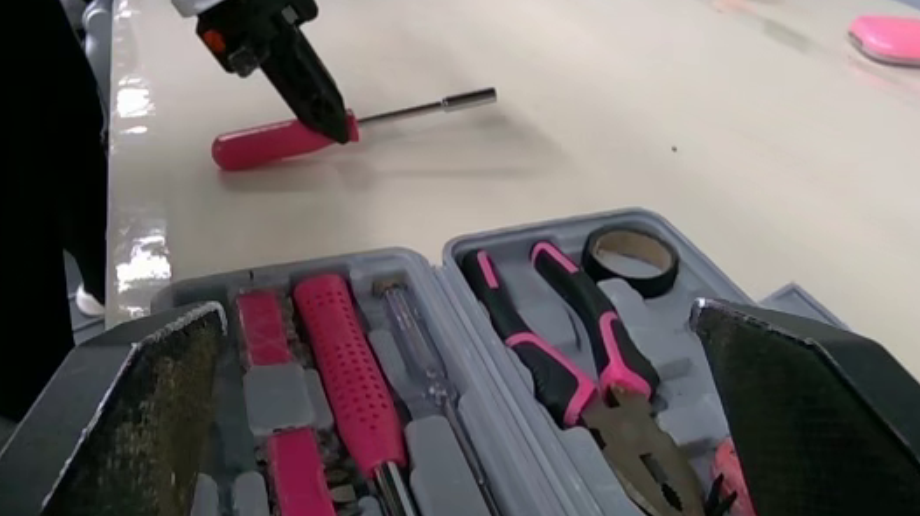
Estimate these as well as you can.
Setting something down next to the pink screwdriver located at [259, 146] but not between the pink screwdriver located at [259, 146] and the tape roll located at [621, 245], which side of the pink screwdriver located at [259, 146] should it go, right or left?
A) right
B) left

B) left

If the tape roll located at [621, 245] were pushed directly away from the centre of the photo, which way would it move in the image, left or right?
A) right
B) left

A) right

